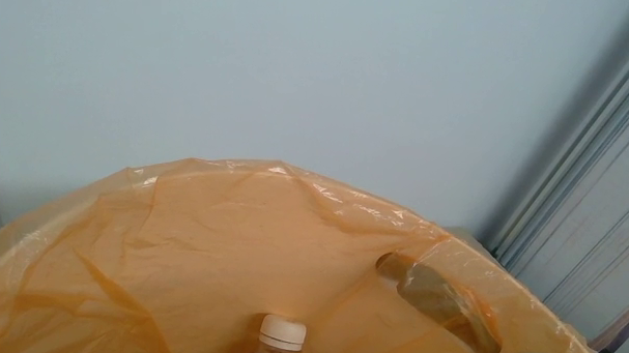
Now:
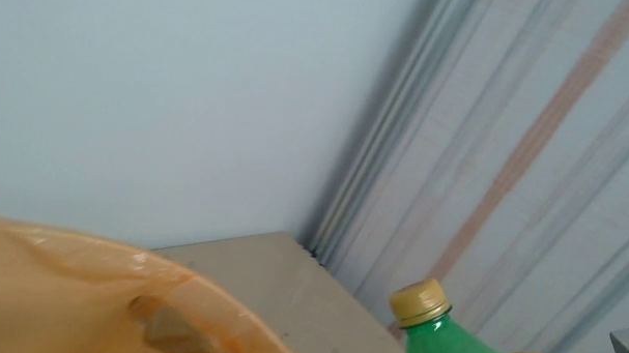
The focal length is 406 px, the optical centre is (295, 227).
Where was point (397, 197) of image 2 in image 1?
[611, 198]
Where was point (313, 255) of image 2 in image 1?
[491, 255]
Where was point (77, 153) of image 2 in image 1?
[289, 134]
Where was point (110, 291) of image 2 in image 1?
[365, 244]
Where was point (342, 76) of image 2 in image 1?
[555, 58]
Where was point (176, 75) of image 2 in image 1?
[384, 60]
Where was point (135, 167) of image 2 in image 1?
[334, 149]
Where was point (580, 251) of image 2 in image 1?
out of view
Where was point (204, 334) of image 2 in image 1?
[457, 295]
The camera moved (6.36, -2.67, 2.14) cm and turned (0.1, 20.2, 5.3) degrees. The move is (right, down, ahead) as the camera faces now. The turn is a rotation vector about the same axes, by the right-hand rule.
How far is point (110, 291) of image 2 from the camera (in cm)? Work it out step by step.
Match in image 1: (365, 244)
Lens distortion: small
Corrected for the turn = (365, 244) rotated by (-0.1, -20.2, -5.3) degrees = (222, 245)
Parallax in x = 222 − 110 = 112 px
Pixels from centre = 222 − 295 = -73 px
Depth = (focal length × move right − pixels from centre × move ahead) ÷ parallax = (406 × 6.36 − (-73) × 2.14) ÷ 112 = (2582.16 − (-156.22)) ÷ 112 = 2738.38 ÷ 112 = 24.4 cm
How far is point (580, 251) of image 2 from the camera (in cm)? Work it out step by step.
Match in image 1: out of view, so can't triangulate
Estimated depth ≈ 62.5 cm
